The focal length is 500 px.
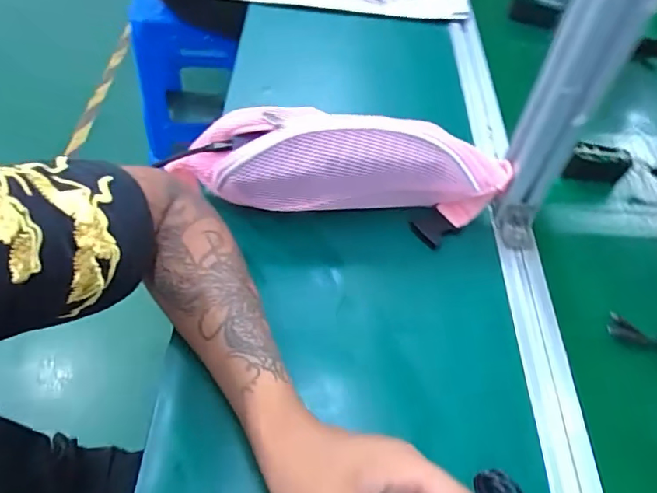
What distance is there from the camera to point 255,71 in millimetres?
781

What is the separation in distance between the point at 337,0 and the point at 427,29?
15.0 centimetres

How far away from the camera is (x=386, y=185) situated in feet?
1.554

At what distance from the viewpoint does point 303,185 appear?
472 mm

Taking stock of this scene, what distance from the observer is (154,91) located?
1.996 m

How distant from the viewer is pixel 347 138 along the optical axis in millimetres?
449

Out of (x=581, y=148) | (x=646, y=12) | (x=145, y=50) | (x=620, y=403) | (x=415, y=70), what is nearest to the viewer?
(x=646, y=12)

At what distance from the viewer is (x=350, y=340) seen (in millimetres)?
474

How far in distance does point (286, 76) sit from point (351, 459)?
24.41 inches

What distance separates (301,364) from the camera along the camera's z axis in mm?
467

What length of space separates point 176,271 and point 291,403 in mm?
137

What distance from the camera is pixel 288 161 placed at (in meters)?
0.458

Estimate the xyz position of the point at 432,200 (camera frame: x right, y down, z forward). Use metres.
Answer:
(0.105, -0.047, 0.501)

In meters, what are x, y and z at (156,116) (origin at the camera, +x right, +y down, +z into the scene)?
(-0.691, -0.525, 2.058)

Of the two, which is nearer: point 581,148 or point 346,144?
point 346,144

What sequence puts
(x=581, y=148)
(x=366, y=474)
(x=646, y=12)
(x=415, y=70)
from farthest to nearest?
(x=415, y=70), (x=581, y=148), (x=646, y=12), (x=366, y=474)

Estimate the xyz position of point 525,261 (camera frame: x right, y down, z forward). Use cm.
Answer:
(19.7, 1.5, 49.3)

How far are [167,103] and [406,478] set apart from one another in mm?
1985

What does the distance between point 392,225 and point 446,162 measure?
0.089m

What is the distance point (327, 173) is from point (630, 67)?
24.81 inches

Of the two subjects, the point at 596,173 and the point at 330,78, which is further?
the point at 330,78

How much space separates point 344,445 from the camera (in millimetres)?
314

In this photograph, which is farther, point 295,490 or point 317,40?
point 317,40
